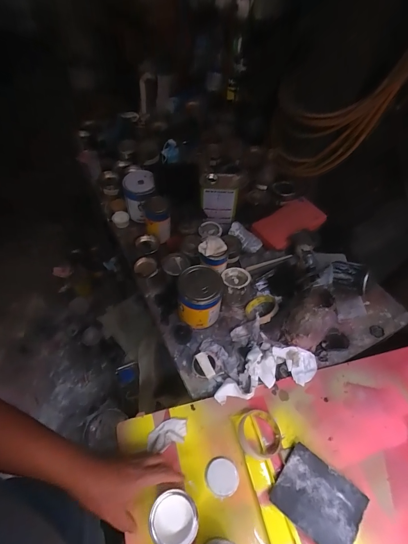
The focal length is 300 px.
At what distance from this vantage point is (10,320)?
5.427 ft

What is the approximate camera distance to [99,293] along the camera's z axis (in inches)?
62.49

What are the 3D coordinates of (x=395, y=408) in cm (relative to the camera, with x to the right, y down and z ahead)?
(40.2, 28.6, 63.2)

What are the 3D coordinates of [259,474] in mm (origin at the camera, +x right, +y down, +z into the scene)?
(100, 364, 542)

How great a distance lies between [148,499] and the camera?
1.676 ft

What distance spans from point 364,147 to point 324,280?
21.42 inches

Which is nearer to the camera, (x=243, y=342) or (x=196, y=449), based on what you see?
(x=196, y=449)

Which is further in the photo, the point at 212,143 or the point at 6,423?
the point at 212,143

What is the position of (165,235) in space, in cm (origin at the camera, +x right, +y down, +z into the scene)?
(-11.0, -10.6, 86.8)

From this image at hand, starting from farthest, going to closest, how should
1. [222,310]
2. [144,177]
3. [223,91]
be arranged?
[223,91], [144,177], [222,310]

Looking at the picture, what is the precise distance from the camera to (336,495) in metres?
0.52

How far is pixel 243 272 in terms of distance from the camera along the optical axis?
0.77 meters

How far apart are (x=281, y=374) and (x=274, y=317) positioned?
130 millimetres

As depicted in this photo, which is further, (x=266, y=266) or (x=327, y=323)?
(x=266, y=266)

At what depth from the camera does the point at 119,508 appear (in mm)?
425

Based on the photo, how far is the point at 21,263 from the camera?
176.3cm

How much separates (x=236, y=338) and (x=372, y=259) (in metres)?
0.74

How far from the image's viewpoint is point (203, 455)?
1.834ft

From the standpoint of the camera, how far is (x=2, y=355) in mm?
1386

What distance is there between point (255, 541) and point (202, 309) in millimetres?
405

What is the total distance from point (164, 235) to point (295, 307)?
1.394 ft

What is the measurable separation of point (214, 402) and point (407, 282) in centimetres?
73.6

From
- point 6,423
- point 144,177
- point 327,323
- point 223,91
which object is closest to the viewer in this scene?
point 6,423
